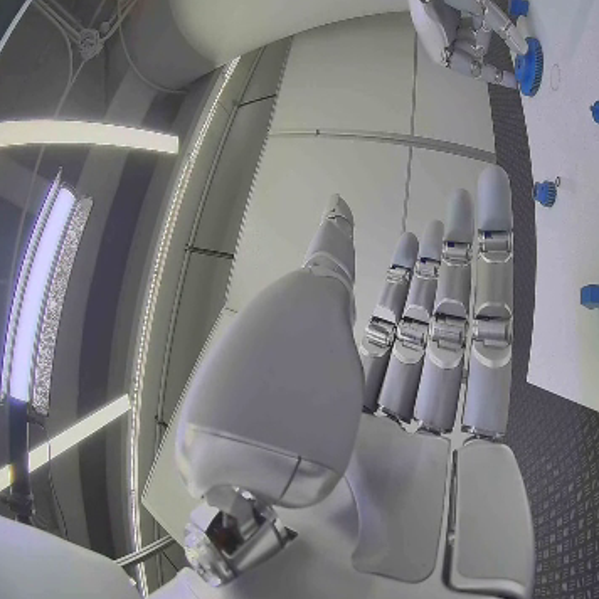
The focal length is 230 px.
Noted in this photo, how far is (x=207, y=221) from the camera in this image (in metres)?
1.795

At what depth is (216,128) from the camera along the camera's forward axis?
169.5cm

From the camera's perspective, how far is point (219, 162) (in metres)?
1.793

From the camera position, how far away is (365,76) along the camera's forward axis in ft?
3.216

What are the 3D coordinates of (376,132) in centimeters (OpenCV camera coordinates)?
(36.3, -66.2, 95.6)

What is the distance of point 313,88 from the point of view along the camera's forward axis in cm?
111.2

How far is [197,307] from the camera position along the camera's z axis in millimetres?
1769

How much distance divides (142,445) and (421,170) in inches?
102.78

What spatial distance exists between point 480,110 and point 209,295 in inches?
78.38

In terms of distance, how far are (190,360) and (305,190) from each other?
55.40 inches

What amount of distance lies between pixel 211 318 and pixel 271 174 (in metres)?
0.990

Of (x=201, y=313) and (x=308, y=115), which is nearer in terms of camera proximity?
(x=308, y=115)

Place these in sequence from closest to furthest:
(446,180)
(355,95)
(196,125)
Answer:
1. (446,180)
2. (355,95)
3. (196,125)

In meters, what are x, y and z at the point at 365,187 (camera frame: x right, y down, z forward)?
(0.303, -0.417, 0.974)

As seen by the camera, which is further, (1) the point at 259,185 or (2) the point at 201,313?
(2) the point at 201,313

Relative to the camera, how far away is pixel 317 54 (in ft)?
3.669

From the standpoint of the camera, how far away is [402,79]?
0.892 m

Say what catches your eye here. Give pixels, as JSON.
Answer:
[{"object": "gear", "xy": [527, 66]}]
